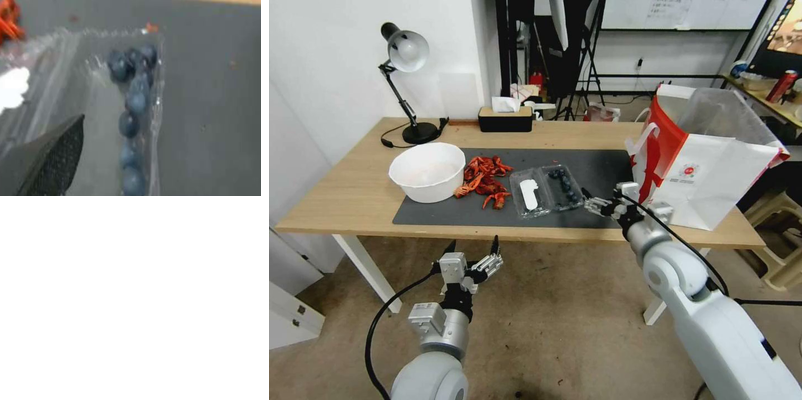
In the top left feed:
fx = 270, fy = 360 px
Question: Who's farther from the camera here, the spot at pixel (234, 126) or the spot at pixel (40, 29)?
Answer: the spot at pixel (40, 29)

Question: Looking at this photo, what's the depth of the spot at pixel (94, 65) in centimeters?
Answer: 33.8 centimetres

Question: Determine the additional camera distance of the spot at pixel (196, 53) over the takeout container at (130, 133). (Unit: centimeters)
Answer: 9.1 centimetres

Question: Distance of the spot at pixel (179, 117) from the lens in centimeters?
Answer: 26.5 centimetres

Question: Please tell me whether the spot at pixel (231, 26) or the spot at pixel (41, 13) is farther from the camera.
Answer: the spot at pixel (41, 13)

